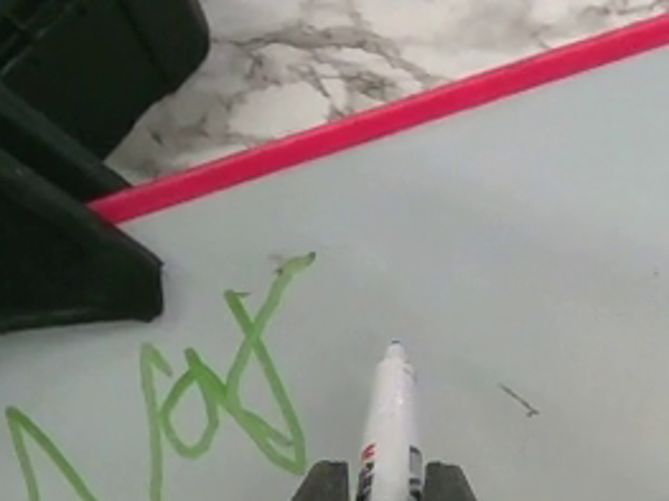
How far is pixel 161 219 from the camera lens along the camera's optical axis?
0.207 m

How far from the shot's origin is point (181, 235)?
208mm

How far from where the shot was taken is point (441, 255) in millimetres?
207

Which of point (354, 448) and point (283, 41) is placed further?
point (283, 41)

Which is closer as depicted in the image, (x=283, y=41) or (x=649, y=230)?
(x=649, y=230)

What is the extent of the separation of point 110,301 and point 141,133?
0.361 meters

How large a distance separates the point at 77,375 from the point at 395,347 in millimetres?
68

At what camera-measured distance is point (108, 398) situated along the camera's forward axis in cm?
21.4

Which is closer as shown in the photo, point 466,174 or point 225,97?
point 466,174

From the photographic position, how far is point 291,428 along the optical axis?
21.5cm

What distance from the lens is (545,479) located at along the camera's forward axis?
21.6 centimetres

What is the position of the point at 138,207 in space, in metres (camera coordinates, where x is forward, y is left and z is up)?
(0.206, 0.039, 0.008)

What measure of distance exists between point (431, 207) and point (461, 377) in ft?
0.121

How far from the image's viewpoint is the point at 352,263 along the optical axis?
0.683 ft

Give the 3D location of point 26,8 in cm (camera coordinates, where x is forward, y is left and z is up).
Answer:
(44.7, 12.8, 10.0)

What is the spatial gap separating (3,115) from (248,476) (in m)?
0.088

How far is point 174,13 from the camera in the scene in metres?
0.530

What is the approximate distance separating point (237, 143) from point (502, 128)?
1.123ft

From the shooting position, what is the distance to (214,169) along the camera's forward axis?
0.205 m

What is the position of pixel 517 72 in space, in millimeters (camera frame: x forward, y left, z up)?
(201, -37, 35)

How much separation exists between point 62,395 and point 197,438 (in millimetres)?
29
